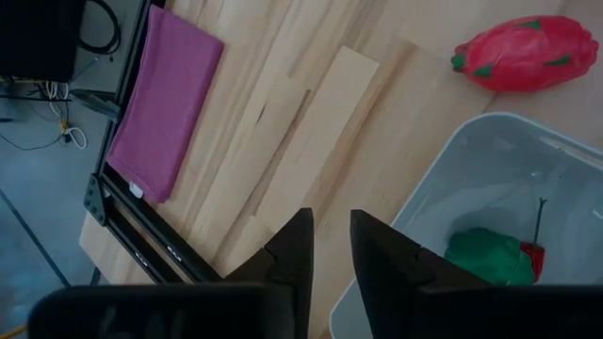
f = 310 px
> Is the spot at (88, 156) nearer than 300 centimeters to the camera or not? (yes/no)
Yes
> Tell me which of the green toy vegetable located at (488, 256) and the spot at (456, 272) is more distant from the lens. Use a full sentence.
Given the green toy vegetable located at (488, 256) and the spot at (456, 272), the farther one from the lens is the green toy vegetable located at (488, 256).
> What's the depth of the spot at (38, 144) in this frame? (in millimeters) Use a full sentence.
The spot at (38, 144) sits 2271 millimeters from the camera.
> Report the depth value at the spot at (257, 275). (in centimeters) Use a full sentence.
The spot at (257, 275) lies at roughly 6.1 centimeters from the camera.
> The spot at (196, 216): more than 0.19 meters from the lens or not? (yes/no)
Yes
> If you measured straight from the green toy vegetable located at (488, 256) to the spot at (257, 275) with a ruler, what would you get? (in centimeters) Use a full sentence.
Measured in 3D, the distance from the green toy vegetable located at (488, 256) to the spot at (257, 275) is 20.1 centimeters.
